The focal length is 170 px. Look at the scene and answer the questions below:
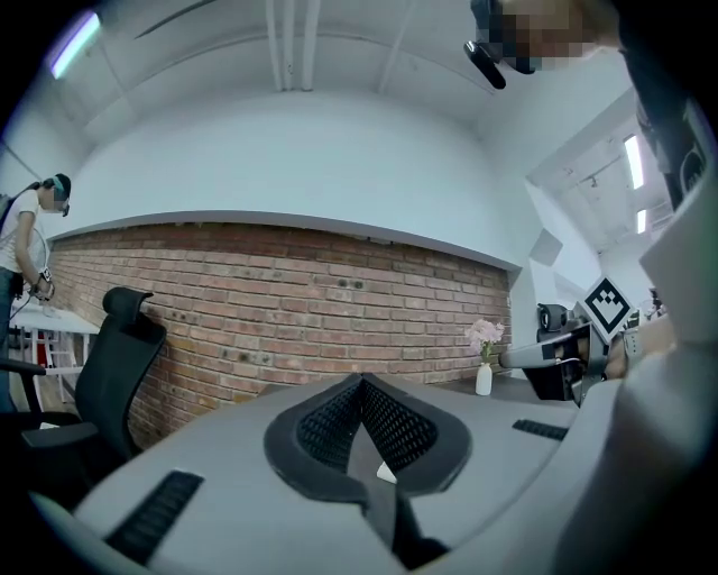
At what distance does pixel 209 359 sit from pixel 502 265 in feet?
5.512

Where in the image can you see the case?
(386,473)

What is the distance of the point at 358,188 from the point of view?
28.35 inches

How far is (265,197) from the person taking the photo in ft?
2.054

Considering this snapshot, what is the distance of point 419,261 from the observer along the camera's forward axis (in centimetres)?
85.9

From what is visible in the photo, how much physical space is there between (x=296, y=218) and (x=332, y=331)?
502 millimetres

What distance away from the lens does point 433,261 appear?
88.0 centimetres

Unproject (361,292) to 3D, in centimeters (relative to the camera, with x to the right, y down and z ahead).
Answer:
(1.3, 2.2, 76.0)

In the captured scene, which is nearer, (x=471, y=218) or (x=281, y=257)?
(x=281, y=257)

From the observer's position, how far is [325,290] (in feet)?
2.396

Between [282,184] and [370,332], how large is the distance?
2.543ft

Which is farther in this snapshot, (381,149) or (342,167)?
(381,149)

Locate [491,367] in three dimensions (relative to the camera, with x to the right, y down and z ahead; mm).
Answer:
(809, 488, 817)

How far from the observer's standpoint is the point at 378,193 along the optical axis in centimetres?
73.3

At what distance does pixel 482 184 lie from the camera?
0.966 meters

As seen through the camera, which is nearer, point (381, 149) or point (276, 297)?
point (276, 297)

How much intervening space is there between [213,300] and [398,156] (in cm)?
122.4

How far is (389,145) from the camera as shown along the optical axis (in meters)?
0.844
